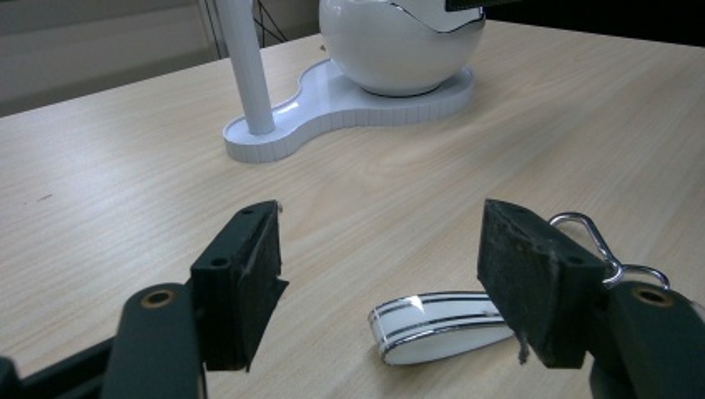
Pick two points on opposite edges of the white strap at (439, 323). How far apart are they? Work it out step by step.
Actual size ≈ 2.3 cm
Endpoints: (432, 293), (448, 356)
Size in the image = √((448 − 432)² + (356 − 293)²) = 65 px
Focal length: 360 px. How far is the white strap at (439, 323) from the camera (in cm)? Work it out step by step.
Depth = focal length × actual size ÷ size in the image = 360 × 2.3 ÷ 65 = 12.7 cm
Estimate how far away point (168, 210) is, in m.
0.217
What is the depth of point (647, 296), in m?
0.060
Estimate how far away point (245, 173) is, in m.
0.246
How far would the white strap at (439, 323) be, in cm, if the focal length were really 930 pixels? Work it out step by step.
Depth = focal length × actual size ÷ size in the image = 930 × 2.3 ÷ 65 = 32.9 cm
